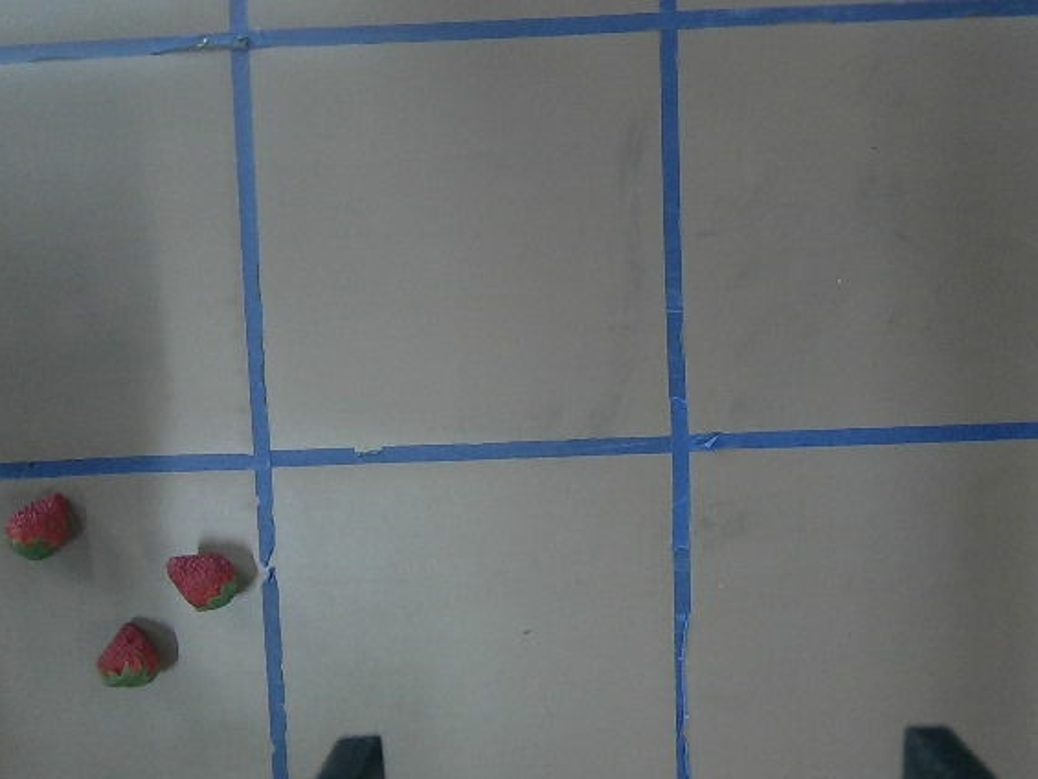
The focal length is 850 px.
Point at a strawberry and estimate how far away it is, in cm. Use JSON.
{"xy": [39, 528], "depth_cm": 48.1}
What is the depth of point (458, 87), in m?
0.48
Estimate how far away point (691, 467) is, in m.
0.49
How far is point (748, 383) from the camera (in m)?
0.49
